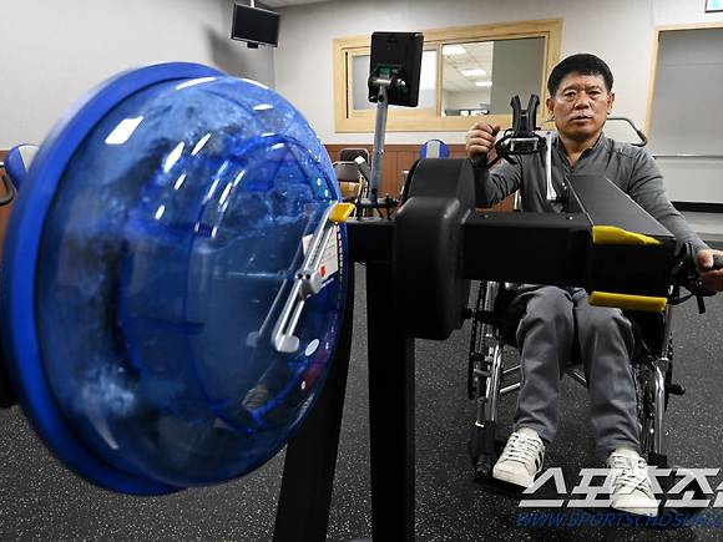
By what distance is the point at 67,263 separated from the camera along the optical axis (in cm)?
34

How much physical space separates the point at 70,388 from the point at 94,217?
0.12m

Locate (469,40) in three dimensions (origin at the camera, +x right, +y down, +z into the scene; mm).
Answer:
(1117, -2384, 5106)

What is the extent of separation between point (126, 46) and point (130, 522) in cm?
406

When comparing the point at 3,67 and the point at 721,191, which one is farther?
the point at 721,191

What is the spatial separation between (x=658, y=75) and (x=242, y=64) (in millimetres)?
5353

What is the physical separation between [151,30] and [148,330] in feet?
16.0

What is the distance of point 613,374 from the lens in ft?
3.86

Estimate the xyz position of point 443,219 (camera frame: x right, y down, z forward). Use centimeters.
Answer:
(7, -4, 40)

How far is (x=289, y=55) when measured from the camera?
5890mm

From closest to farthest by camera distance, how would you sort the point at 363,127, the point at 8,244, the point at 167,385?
1. the point at 8,244
2. the point at 167,385
3. the point at 363,127

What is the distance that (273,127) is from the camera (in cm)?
47

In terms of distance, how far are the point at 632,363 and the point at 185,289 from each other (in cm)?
124

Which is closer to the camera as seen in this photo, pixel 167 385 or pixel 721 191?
pixel 167 385

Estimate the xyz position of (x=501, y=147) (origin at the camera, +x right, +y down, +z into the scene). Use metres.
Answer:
(0.33, -0.29, 1.15)

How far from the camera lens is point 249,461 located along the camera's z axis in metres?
0.49

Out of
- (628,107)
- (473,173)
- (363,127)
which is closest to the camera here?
(473,173)

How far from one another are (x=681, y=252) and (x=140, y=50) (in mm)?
4832

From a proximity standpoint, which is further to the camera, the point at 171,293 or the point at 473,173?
the point at 473,173

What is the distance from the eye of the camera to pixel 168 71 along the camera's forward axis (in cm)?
44

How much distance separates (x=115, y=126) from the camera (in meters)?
0.37

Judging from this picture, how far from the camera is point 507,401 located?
1.86 metres

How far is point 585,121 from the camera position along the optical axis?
1.49m
